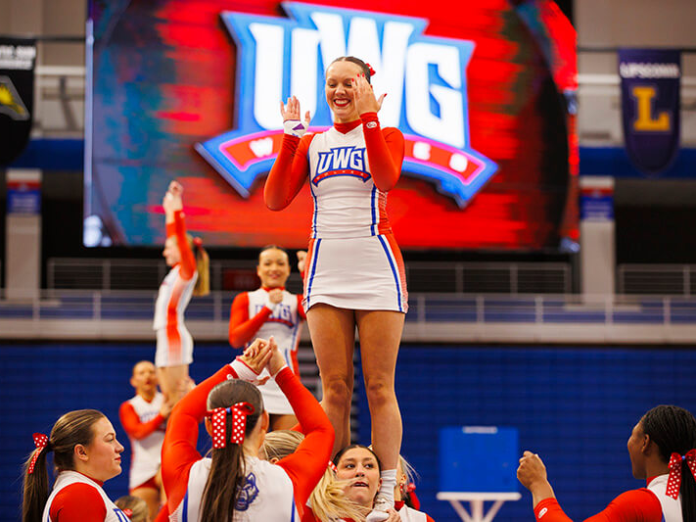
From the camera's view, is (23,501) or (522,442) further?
(522,442)

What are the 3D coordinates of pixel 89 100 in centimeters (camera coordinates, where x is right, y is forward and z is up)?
(-319, 2185, 198)

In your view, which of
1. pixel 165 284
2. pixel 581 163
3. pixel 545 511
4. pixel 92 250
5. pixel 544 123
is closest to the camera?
pixel 545 511

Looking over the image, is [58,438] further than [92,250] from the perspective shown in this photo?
No

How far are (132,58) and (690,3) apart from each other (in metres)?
14.5

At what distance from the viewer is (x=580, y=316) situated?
26.5m

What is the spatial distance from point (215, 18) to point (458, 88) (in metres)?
3.26

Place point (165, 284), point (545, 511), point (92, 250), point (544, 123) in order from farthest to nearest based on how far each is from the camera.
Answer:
1. point (92, 250)
2. point (544, 123)
3. point (165, 284)
4. point (545, 511)

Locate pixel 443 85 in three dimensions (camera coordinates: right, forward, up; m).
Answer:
(1.24, 22.83, 2.26)

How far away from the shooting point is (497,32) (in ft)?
77.1

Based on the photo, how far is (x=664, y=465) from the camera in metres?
5.68

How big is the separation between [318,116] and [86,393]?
18.5 feet

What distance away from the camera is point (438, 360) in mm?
25611

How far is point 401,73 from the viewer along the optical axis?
22.5 meters

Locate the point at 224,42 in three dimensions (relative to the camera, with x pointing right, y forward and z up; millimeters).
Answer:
(-1574, 22607, 2785)

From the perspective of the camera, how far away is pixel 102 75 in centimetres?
2195

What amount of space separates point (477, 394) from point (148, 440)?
11.0 meters

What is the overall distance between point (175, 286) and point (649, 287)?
1887cm

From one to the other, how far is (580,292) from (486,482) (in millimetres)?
14845

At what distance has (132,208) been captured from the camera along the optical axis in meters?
21.4

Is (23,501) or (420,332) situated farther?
(420,332)

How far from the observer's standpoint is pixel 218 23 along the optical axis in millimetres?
22638

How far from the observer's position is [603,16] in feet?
105
